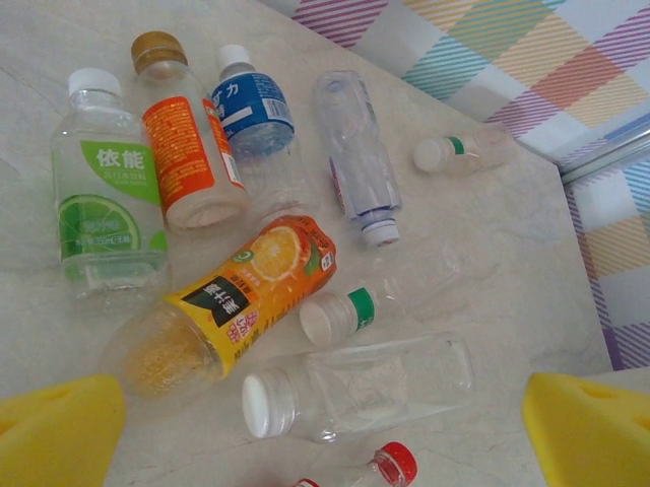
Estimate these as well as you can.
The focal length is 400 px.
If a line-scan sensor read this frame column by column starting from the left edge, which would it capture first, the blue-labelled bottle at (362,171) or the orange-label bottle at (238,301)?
the orange-label bottle
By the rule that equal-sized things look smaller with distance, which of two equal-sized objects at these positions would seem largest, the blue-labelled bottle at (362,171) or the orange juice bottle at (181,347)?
the orange juice bottle
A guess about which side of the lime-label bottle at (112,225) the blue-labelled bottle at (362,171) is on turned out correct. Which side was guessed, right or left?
right
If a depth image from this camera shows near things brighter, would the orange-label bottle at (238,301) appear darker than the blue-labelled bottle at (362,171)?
no
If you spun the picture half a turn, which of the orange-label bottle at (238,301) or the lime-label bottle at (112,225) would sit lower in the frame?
the lime-label bottle
